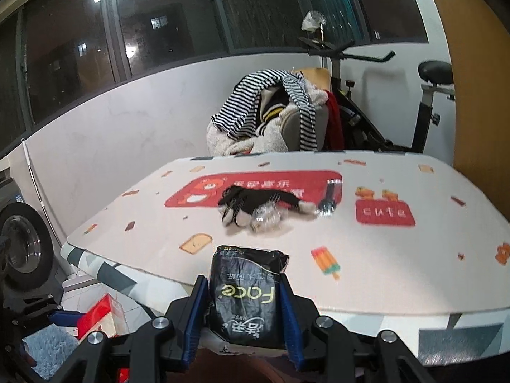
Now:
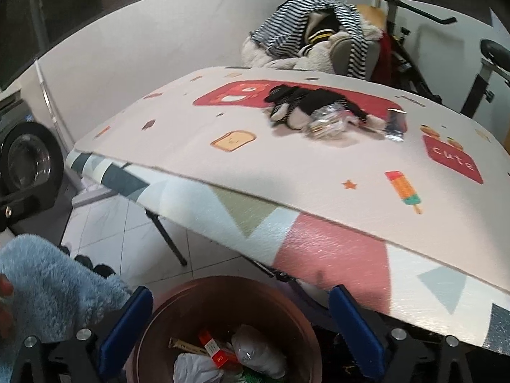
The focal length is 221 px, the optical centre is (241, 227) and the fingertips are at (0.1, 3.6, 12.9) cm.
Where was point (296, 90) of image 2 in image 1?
[240, 193]
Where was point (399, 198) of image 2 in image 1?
[320, 271]
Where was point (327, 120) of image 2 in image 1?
[262, 218]
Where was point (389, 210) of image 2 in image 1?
[310, 283]
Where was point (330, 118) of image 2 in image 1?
[265, 216]
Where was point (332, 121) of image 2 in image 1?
[267, 217]
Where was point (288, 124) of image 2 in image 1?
[237, 223]
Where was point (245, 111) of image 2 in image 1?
[205, 212]
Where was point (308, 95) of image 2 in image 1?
[248, 197]
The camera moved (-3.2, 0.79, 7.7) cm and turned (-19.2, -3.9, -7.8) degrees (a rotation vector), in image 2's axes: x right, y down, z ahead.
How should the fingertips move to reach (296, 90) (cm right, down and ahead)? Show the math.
In image 1: (240, 193)
Lens distortion: too large to triangulate
Depth ≈ 22.4 cm
Right of the camera ≈ 6.6 cm
Down from the camera ≈ -16.4 cm
Offset = (right, down, depth) - fingertips = (6.6, -16.4, 22.4) - (0.1, 3.6, 12.9) = (6.5, -20.0, 9.5) cm
Would closing now pinch that exact spot? no
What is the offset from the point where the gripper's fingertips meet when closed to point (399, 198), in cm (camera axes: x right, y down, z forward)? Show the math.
In image 1: (320, 271)
Lens distortion: too large to triangulate
Depth ≈ 14.8 cm
Right of the camera ≈ 13.1 cm
Down from the camera ≈ -2.3 cm
Offset = (right, down, depth) - fingertips = (13.1, -2.3, 14.8) - (0.1, 3.6, 12.9) = (13.0, -5.9, 1.9) cm
Would closing now pinch that exact spot? no
